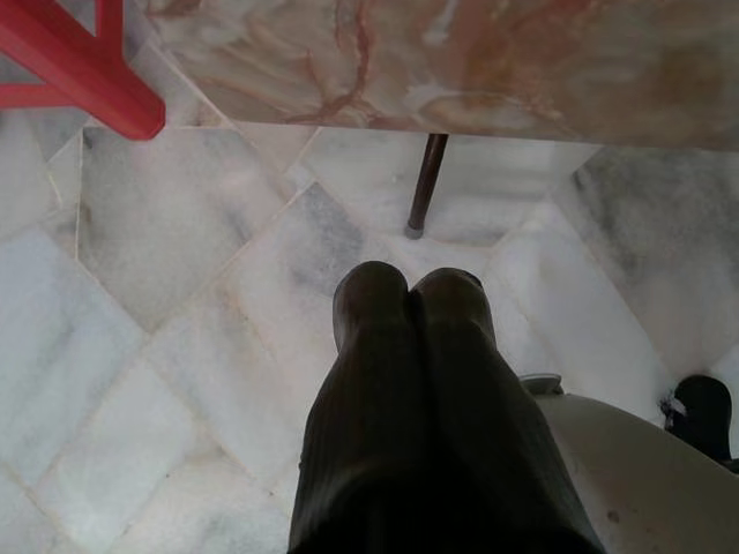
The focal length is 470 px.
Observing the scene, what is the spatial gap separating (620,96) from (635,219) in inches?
14.54

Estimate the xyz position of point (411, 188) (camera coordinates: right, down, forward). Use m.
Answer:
(0.057, -0.123, 0.661)

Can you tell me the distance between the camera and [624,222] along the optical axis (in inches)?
25.00

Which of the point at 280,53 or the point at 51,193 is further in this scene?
the point at 51,193

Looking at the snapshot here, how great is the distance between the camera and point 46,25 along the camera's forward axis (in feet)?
1.656

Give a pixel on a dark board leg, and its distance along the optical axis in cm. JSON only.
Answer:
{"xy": [426, 185], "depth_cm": 54.1}

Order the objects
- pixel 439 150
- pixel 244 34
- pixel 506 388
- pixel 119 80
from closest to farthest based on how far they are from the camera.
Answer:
pixel 506 388 < pixel 244 34 < pixel 439 150 < pixel 119 80

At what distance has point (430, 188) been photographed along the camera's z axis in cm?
54.7

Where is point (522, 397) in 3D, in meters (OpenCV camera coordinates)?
(0.022, 0.018, 0.068)

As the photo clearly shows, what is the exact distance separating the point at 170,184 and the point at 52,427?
404mm

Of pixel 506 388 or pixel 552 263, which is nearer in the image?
pixel 506 388

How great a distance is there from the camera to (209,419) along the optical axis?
66.4cm

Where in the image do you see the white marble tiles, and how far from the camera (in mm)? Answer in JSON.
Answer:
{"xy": [173, 232], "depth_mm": 688}

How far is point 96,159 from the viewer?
707 mm

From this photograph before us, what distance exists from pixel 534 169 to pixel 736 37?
39.7cm

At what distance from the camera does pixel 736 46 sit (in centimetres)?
26.1

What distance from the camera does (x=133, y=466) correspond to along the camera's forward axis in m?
0.670

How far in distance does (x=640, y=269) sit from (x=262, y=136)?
566 mm

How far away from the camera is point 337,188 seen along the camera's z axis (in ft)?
2.196
